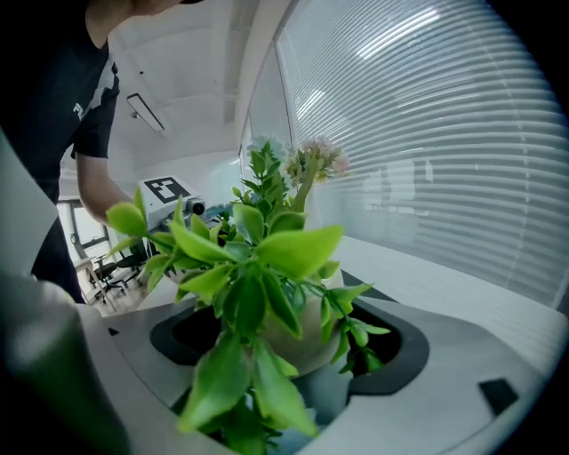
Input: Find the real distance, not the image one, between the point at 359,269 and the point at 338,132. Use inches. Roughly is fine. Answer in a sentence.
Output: The 3D distance between the point at 359,269 and the point at 338,132 comes to 19 in.
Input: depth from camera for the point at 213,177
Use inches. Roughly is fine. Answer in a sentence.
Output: The distance between the camera and the point at 213,177 comes out to 119 in.
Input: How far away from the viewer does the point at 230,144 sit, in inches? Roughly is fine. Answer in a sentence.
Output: From the viewpoint of this photo, the point at 230,144 is 121 in away.
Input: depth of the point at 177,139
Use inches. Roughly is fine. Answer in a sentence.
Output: The point at 177,139 lies at roughly 96 in from the camera.
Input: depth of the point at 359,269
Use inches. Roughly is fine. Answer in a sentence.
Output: The camera is separated from the point at 359,269 by 10 in.
